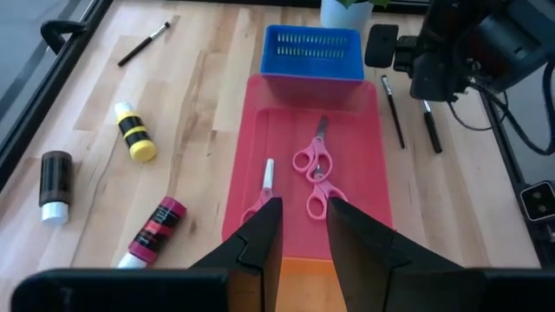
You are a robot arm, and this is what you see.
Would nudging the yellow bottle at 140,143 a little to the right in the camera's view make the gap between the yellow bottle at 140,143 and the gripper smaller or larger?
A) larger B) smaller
B)
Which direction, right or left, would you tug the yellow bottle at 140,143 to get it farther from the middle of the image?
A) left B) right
A)
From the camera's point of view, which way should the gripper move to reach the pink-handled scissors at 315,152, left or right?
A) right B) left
A)
